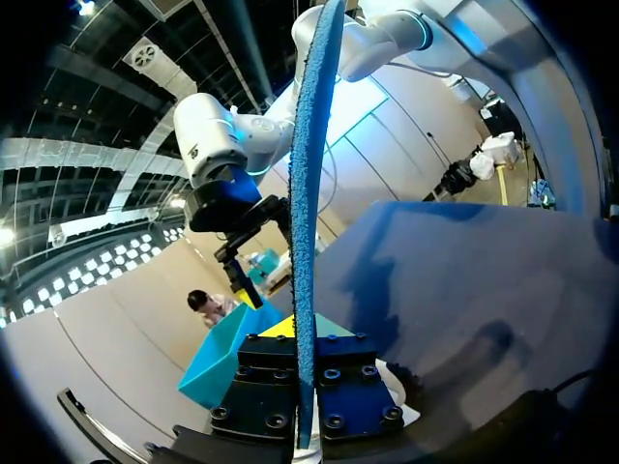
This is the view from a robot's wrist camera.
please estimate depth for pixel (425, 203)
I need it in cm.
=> Around 57.7 cm.
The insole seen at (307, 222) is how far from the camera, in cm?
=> I'd estimate 5.9 cm.
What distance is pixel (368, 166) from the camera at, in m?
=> The camera is 2.023 m from pixel (368, 166).
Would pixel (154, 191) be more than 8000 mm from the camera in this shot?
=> No.
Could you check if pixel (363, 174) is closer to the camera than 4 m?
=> Yes.
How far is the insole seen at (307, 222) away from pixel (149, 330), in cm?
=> Roughly 226.7 cm in a straight line.
